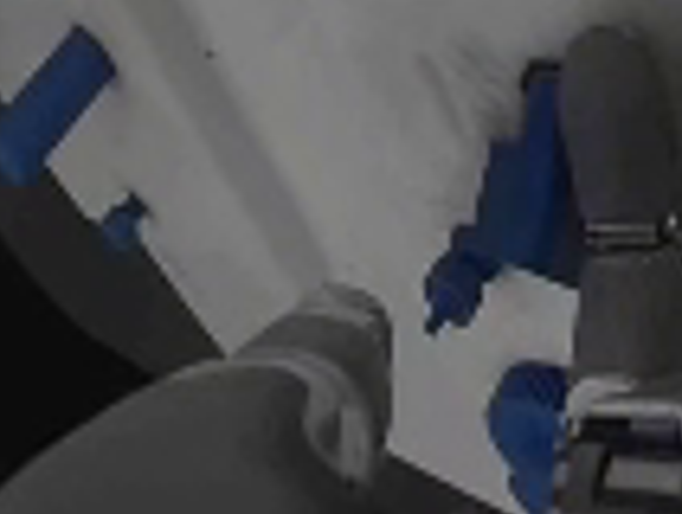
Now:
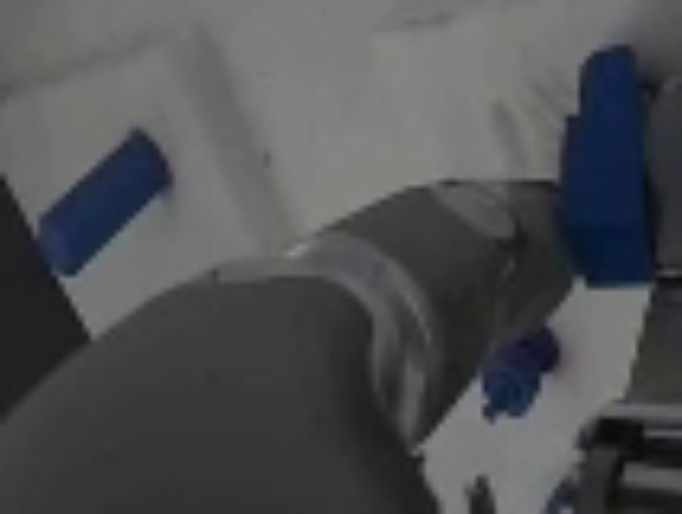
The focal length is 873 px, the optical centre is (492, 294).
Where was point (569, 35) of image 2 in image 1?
[494, 12]
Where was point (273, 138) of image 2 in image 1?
[212, 34]
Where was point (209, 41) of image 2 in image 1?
out of view
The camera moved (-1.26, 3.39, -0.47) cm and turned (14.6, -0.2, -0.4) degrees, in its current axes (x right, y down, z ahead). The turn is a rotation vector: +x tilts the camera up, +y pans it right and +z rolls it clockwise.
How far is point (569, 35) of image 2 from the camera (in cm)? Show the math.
Match in image 1: (494, 12)
Lens distortion: too large to triangulate
Depth ~ 14.3 cm
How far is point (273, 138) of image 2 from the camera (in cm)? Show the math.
Match in image 1: (212, 34)
Lens distortion: too large to triangulate
Depth ~ 22.0 cm
